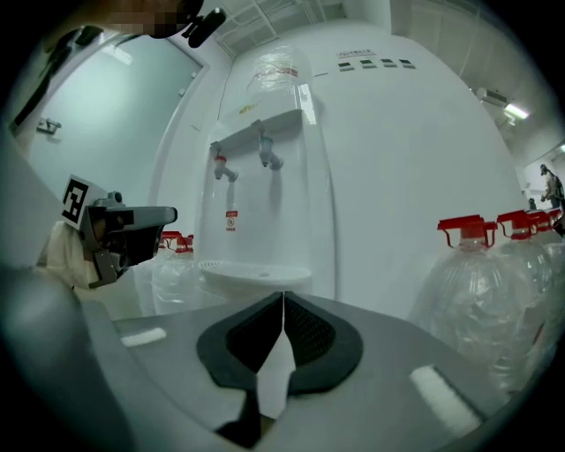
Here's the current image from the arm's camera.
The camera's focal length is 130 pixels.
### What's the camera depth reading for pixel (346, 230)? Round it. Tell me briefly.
42 cm, roughly.

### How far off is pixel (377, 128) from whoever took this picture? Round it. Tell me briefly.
It's 40 cm away.

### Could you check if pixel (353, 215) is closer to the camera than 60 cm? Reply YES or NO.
YES.

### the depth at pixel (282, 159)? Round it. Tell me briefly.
Looks like 25 cm.

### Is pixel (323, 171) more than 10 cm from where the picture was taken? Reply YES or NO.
YES.

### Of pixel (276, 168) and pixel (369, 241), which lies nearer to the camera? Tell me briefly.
Pixel (276, 168) is in front.

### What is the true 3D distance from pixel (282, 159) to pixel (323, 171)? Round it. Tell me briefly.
~10 cm

